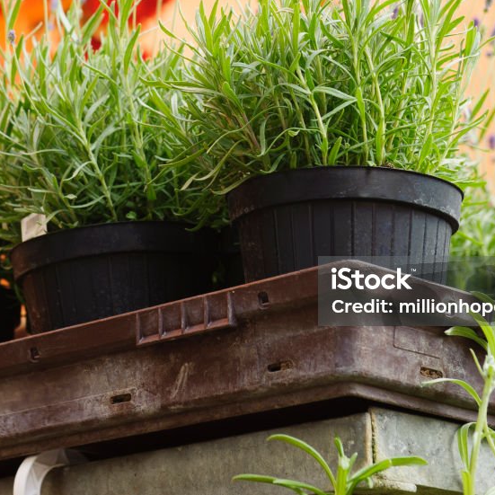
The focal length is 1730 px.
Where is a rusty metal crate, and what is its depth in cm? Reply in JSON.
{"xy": [176, 384], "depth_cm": 123.2}
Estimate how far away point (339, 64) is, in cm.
122.9
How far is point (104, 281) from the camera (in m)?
1.333
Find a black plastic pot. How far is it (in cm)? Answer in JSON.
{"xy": [341, 216], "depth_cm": 121.4}
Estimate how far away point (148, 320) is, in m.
1.244
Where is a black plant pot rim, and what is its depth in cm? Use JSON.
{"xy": [347, 190], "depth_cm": 121.2}
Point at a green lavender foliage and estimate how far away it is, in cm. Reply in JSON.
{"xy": [333, 71], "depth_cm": 124.4}
